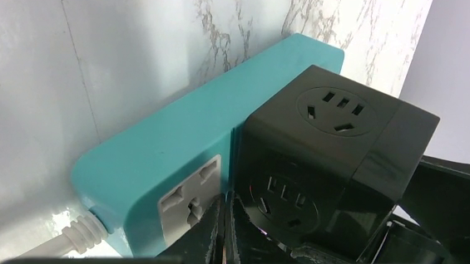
Teleop here, how wide is the plug @ 333,148 so I can set the jaws (centimeters)? A rough figure will do. Leave out the unit. 6
Camera-to-plug @ 333,148 range (centimeters)? A rough figure will do. Leave out the unit. 12
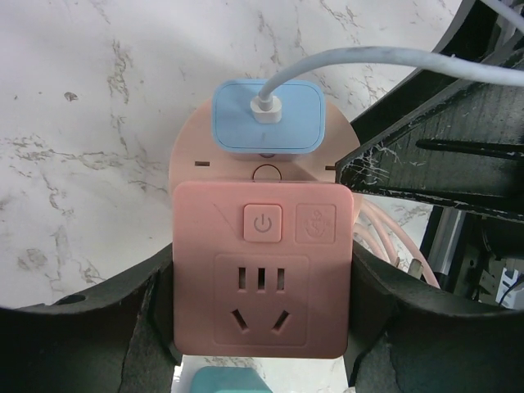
Teleop here, how wide is the square button @ 263,219 so I can set the jaws (centimeters)? A rough figure will do. Leave out the unit. 1
Camera-to-blue plug @ 297,134 range (centimeters)? A rough figure will do. Leave out the unit. 12
